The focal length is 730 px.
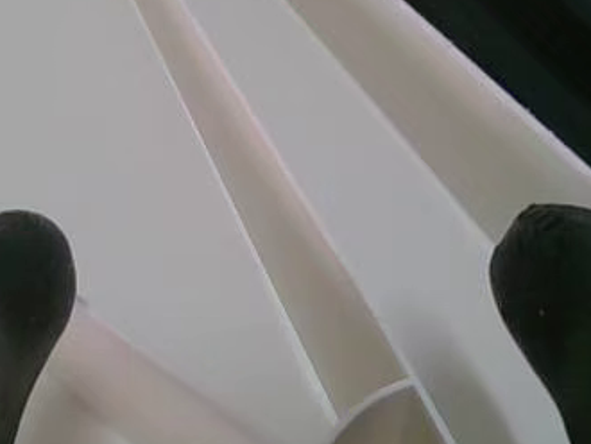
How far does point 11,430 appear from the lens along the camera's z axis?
0.084m

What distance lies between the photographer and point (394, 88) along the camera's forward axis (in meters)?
0.194

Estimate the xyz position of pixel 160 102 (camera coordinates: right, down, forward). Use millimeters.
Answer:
(-38, -34, 201)

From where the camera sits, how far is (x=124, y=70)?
211mm

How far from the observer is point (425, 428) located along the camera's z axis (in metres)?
0.116

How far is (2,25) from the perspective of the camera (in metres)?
0.227

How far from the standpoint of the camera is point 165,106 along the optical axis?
0.200 m

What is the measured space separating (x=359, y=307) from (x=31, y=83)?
126mm

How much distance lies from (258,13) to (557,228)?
16.7 cm

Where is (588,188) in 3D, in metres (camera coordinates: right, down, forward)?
(0.055, -0.006, 0.143)

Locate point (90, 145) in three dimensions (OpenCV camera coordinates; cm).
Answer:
(-5.4, -2.0, 18.5)

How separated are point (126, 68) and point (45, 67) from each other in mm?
25

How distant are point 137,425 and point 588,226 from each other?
82 mm

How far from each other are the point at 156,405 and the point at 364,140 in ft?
0.303

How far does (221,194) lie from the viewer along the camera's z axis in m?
0.175

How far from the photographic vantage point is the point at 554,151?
0.149m

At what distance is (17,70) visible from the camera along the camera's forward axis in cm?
21.0

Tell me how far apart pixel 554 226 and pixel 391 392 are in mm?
39
